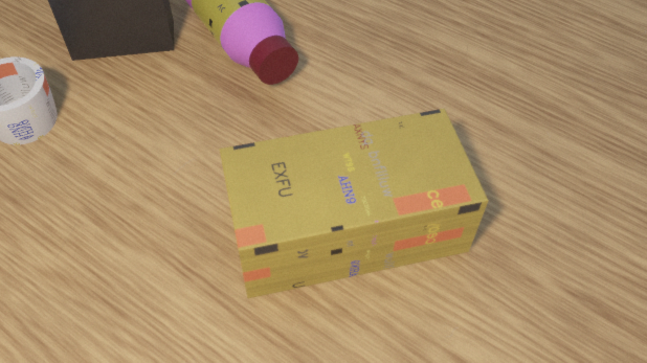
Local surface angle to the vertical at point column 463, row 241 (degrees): 0 degrees
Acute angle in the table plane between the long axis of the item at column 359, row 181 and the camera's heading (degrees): 75 degrees
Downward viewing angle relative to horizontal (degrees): 54 degrees
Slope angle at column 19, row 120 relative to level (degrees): 87 degrees
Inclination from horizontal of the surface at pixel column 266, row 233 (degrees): 0 degrees
